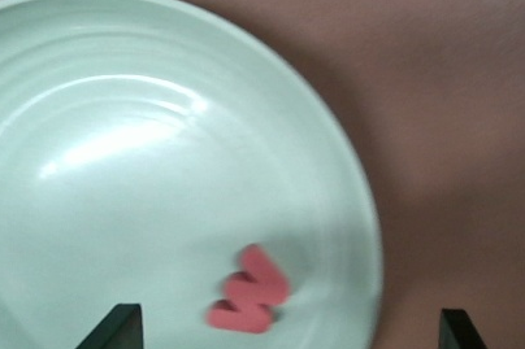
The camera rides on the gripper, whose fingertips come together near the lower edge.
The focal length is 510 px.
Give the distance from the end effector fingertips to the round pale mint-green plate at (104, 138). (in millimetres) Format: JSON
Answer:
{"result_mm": 105}
